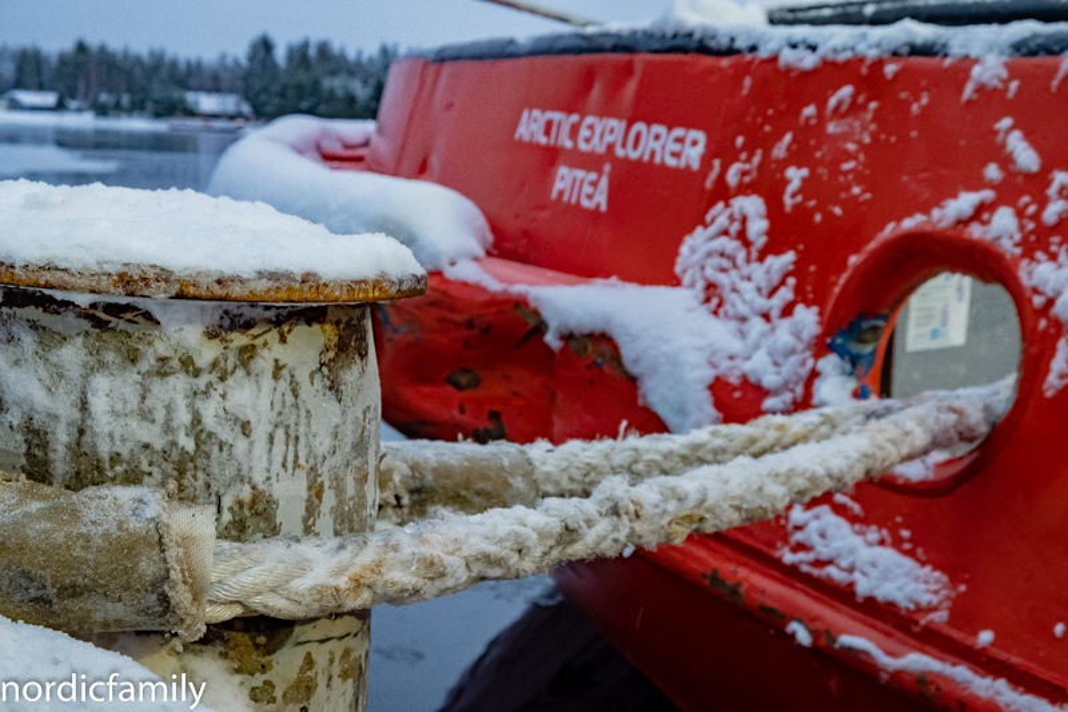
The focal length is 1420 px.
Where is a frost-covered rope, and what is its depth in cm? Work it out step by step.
Pixel: (574, 524)
Edges: (207, 611), (995, 417)
Span in pixels = √((995 - 207)² + (611 - 417)²) = 812 px
Physical span ≈ 105.0 cm
Distance = focal length · physical span / span in pixels = 1420 · 105.0 / 812 = 183.6 cm
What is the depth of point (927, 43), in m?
2.396
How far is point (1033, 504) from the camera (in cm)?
222.9
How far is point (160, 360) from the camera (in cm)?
170.3
